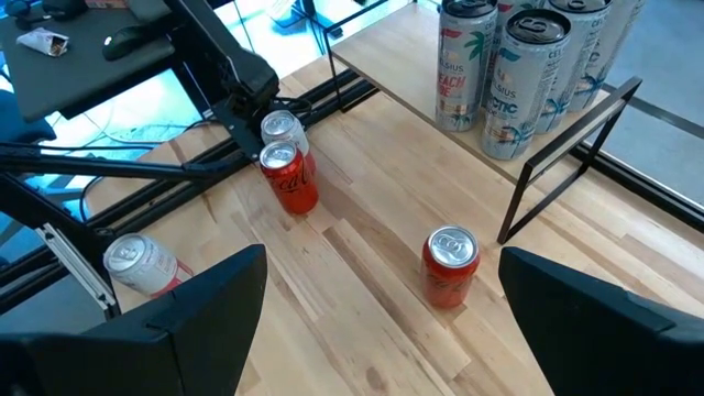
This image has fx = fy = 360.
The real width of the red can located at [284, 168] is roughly 5.9 centimetres.
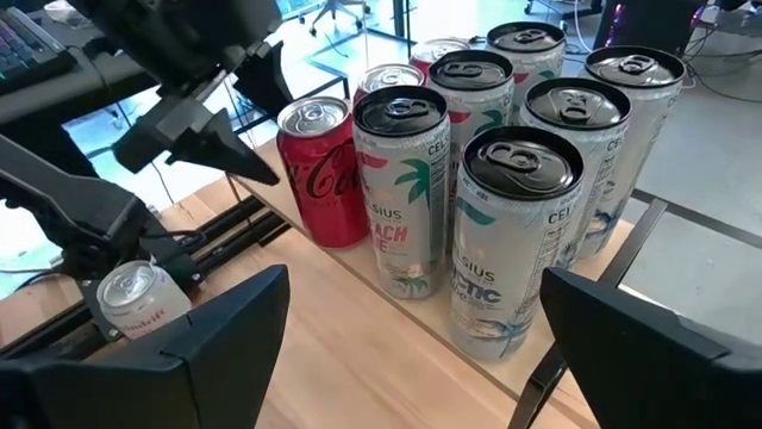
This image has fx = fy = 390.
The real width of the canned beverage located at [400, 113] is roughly 5.1 centimetres.
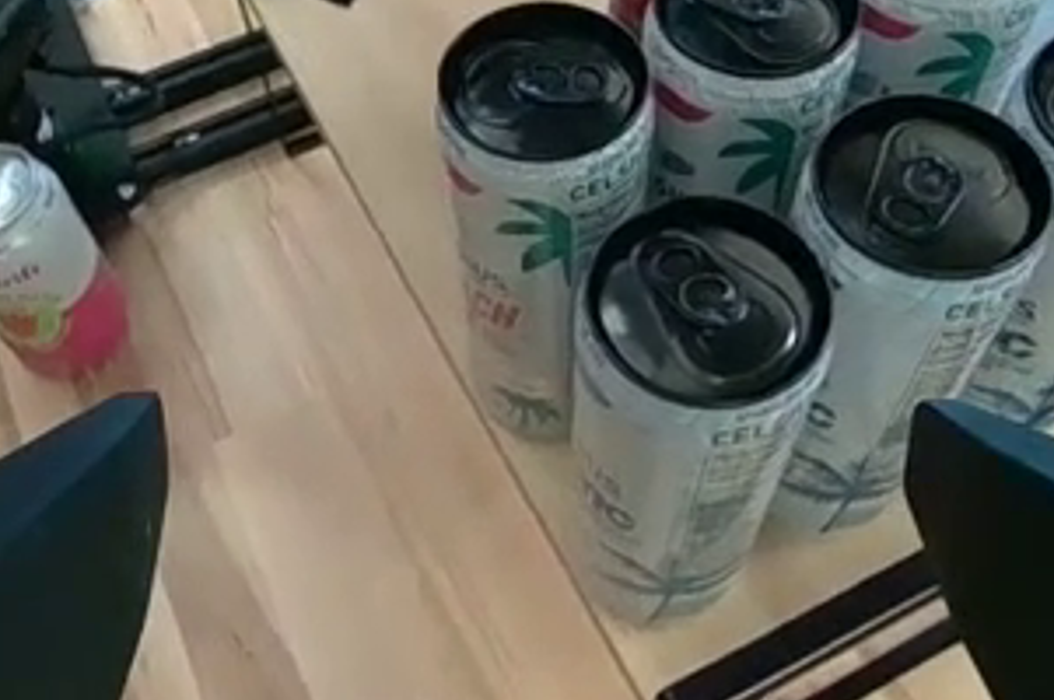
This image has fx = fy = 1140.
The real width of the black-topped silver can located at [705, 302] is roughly 5.1 centimetres.
